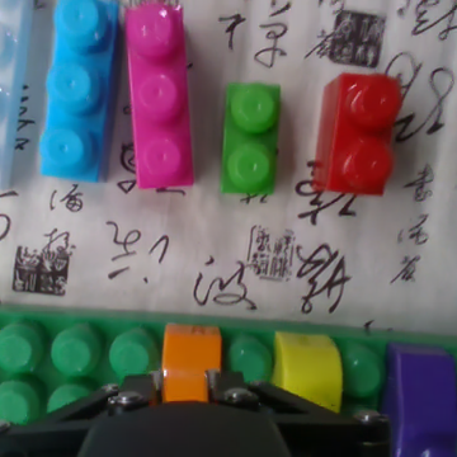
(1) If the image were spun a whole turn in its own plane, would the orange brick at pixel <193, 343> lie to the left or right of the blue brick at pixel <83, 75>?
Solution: right
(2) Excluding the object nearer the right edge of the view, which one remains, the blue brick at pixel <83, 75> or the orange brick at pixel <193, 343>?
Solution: the blue brick
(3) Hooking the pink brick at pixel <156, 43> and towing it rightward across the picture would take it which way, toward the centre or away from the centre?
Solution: toward the centre
